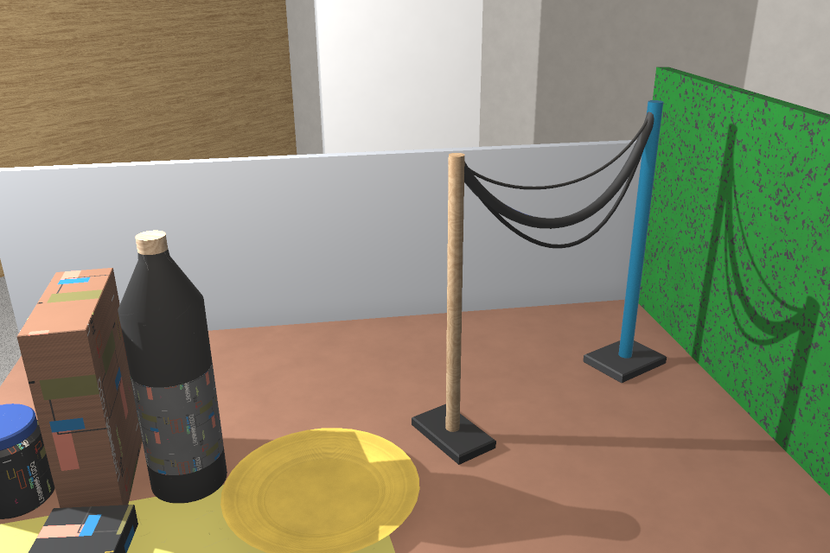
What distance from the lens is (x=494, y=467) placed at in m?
0.903

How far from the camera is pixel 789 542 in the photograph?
30.90 inches

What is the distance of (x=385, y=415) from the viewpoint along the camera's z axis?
39.69 inches

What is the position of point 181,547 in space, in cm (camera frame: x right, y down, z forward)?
(-24.7, 28.7, 78.4)

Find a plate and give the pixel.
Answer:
[320,492]

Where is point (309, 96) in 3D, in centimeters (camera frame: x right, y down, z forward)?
(-63.5, -109.0, 446.8)

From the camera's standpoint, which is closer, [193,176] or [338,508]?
[338,508]

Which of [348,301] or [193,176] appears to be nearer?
[193,176]

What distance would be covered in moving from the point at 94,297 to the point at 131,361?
0.082 m

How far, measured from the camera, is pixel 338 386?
1.076m

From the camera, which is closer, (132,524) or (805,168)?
(132,524)

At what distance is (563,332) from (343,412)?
414 mm

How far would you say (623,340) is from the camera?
1.106 metres

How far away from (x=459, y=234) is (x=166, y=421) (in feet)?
1.254

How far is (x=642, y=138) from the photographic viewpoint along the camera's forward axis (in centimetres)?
97.6

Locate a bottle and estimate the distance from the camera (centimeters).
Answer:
(172, 376), 78.3 centimeters

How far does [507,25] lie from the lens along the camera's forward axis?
11.497 feet

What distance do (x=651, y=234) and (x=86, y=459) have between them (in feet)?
3.031

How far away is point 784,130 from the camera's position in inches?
34.95
